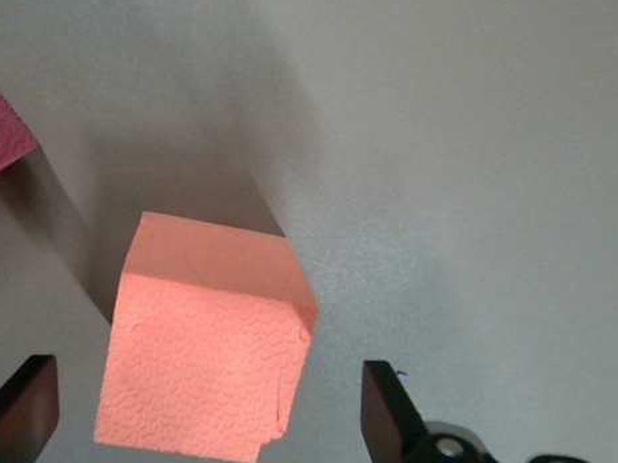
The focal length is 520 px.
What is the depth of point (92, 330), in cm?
21.8
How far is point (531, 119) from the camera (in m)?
0.21
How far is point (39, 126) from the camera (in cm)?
19.5
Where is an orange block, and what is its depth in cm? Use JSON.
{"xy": [207, 351], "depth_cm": 15.4}
